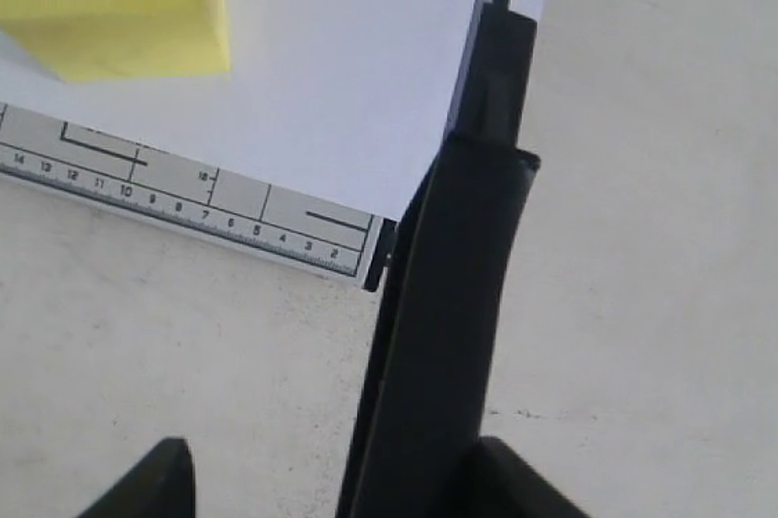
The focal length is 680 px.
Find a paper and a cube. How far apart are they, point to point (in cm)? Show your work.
Paper: at (330, 107), depth ≈ 25.3 cm
Cube: at (87, 40), depth ≈ 21.0 cm
Offset across the image ≈ 7.4 cm
Depth offset = 25.3 − 21.0 = 4.3 cm
Straight-line distance = √(offset across the image² + depth offset²) = √(7.4² + 4.3²) = 8.6 cm
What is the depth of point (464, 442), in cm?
11.3
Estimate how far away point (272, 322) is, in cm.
29.2
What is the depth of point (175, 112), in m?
0.252
